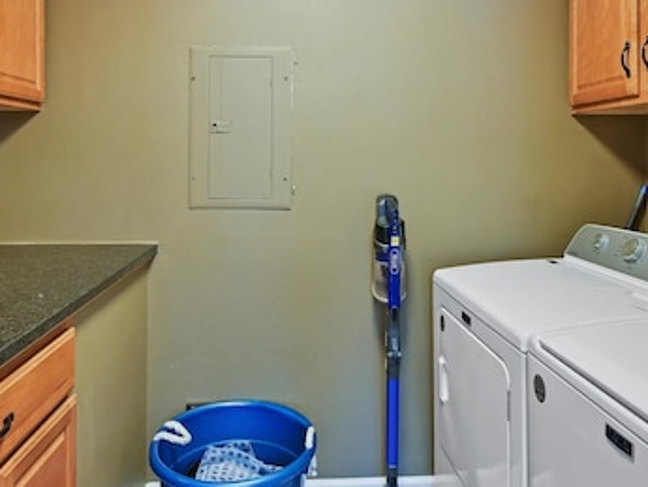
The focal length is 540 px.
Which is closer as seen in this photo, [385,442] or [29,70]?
[29,70]

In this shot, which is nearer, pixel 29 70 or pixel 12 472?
pixel 12 472

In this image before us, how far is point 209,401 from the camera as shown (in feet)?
6.73

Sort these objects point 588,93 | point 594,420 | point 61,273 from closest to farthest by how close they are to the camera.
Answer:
1. point 594,420
2. point 61,273
3. point 588,93

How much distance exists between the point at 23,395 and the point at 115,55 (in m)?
1.24

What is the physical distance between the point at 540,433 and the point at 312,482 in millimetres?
1138

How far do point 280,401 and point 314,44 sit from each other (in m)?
1.32

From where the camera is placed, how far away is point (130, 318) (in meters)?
1.80

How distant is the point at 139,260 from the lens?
178 cm

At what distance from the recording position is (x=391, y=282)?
6.04 ft

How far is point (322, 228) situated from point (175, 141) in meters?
0.62

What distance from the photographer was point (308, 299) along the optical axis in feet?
6.65

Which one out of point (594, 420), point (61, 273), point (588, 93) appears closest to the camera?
point (594, 420)

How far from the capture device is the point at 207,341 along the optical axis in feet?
6.64

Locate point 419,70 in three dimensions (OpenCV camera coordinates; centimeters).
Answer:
(36, -65, 191)

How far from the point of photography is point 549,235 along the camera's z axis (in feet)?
6.72

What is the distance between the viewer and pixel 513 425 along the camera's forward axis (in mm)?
1324

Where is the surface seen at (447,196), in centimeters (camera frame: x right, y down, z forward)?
(46, -19, 200)

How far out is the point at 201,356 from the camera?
2030 millimetres

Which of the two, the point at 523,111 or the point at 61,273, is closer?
the point at 61,273

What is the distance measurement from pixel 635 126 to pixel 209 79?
161 centimetres

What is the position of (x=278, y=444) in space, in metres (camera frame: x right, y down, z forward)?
(-0.16, 0.67, 1.97)

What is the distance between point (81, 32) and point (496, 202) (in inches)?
64.7
